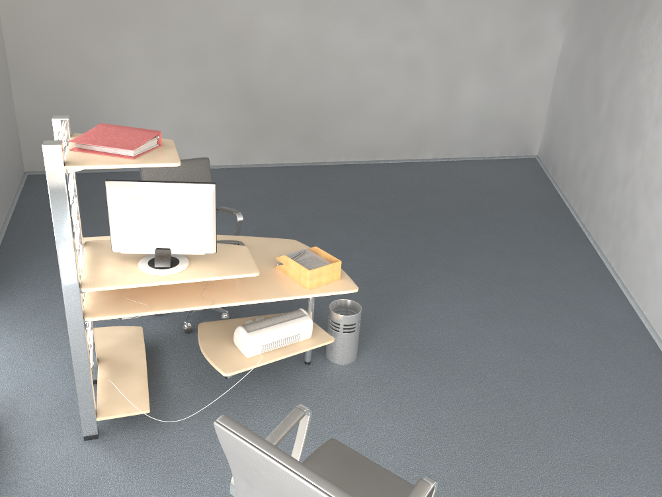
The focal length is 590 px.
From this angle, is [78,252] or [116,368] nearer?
[78,252]

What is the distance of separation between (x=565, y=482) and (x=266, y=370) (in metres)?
1.79

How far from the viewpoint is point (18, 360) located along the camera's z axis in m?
3.61

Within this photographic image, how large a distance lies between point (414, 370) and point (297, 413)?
1.75 metres

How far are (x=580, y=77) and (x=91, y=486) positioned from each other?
6815 millimetres

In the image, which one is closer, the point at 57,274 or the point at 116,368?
the point at 116,368

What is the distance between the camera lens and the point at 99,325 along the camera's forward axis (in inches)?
158

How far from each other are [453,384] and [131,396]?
1.91 m

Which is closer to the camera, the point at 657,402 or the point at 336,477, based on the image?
the point at 336,477

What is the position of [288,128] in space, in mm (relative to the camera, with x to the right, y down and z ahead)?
(-546, -1522, 7452)

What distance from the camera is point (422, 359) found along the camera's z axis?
3.90 meters

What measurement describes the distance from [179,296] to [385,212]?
3655mm

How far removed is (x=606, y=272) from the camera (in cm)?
532

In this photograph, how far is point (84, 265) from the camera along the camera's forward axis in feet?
9.51

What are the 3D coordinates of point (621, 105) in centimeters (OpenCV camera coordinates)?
(280, -137, 563)

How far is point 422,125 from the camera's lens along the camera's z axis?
8.05m

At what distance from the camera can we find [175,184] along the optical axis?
2845mm

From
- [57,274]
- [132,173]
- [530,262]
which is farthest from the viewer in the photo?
[132,173]

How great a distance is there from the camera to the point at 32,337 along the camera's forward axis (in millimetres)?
3831

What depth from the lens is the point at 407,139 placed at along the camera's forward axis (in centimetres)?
807

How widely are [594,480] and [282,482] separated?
6.90ft

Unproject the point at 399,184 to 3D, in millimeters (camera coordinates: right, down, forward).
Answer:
(840, -783, 7229)

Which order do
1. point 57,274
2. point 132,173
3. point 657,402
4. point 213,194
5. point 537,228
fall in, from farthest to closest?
point 132,173, point 537,228, point 57,274, point 657,402, point 213,194
